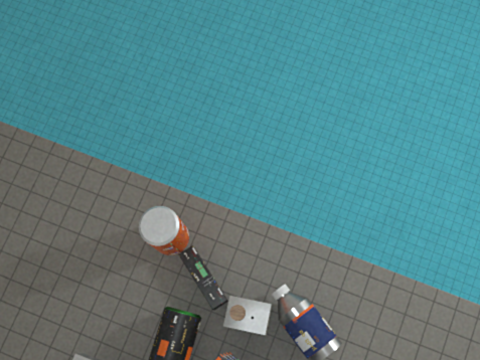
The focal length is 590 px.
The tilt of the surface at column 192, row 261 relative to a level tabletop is 0°.
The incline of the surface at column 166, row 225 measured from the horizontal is 0°.
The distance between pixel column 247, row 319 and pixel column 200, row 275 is 12 cm.
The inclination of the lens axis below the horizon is 74°.
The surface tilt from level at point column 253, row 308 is 0°.
